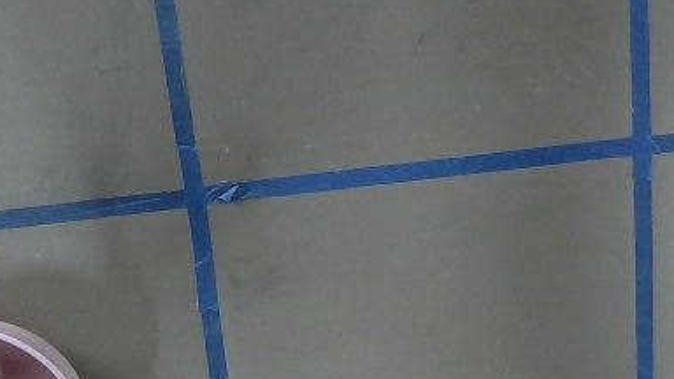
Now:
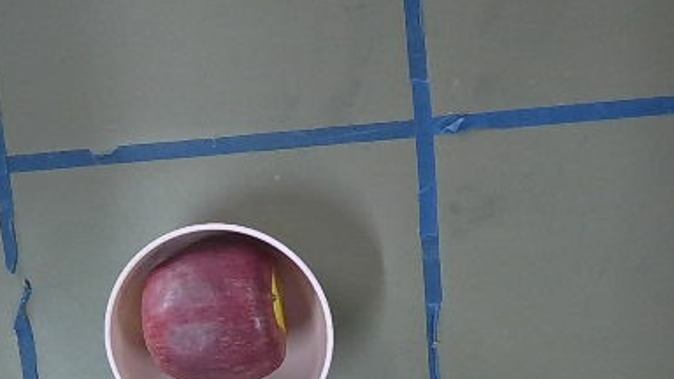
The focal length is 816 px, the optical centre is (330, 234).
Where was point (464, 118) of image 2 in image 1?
[238, 186]
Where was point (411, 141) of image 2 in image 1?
[182, 212]
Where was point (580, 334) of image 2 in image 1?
out of view
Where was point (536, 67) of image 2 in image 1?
[311, 131]
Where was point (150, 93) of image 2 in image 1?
out of view
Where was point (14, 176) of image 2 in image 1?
out of view
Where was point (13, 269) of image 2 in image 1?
out of view
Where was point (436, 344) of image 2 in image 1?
out of view
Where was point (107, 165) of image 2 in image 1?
out of view
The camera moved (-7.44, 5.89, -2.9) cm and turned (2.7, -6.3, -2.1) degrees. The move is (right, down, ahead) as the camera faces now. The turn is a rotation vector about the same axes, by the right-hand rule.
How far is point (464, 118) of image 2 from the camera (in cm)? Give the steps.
Match in image 1: (238, 186)
Lens distortion: small
Without the rotation = (238, 186) rotated by (-2.7, 6.3, 2.1) degrees = (329, 223)
Disparity in x = 329 − 464 = -135 px
Pixels from centre = 329 − 330 = -1 px
Depth = (focal length × move right − pixels from centre × move ahead) / disparity = (816 × (-7.44) − (-1) × (-2.9)) / (-135) = (-6071.04 − 2.9) / (-135) = -6073.94 / (-135) = 45.0 cm
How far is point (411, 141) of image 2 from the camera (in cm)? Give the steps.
Match in image 1: (182, 212)
Lens distortion: small
Without the rotation = (182, 212) rotated by (-2.7, 6.3, 2.1) degrees = (273, 247)
Disparity in x = 273 − 411 = -138 px
Pixels from centre = 273 − 330 = -57 px
Depth = (focal length × move right − pixels from centre × move ahead) / disparity = (816 × (-7.44) − (-57) × (-2.9)) / (-138) = (-6071.04 − 165.3) / (-138) = -6236.34 / (-138) = 45.2 cm
